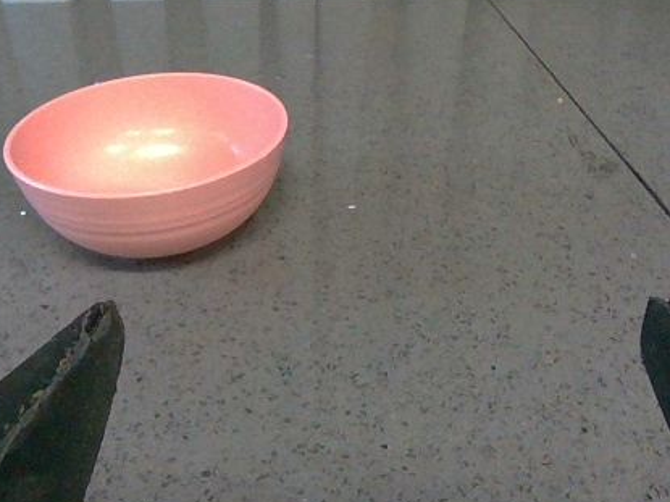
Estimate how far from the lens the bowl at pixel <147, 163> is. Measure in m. about 0.378 m
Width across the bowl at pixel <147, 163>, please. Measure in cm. about 11.7 cm
